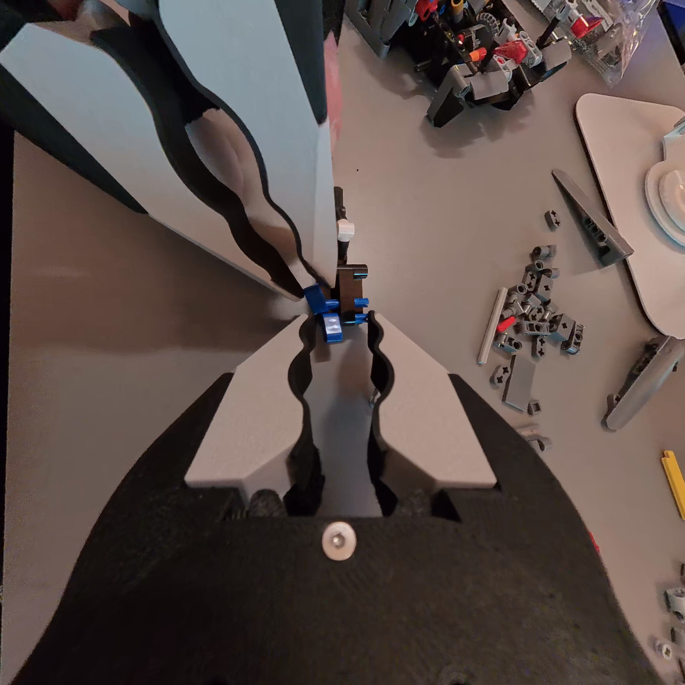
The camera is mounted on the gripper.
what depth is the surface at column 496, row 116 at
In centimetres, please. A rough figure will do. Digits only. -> 23
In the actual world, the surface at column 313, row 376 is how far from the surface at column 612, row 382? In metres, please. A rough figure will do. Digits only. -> 0.21
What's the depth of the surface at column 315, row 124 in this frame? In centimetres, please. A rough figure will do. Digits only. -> 8
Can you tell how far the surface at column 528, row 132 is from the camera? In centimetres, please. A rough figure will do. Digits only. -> 23
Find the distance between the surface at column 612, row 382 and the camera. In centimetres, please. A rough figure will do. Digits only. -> 20
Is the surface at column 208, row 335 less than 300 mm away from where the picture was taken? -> Yep.
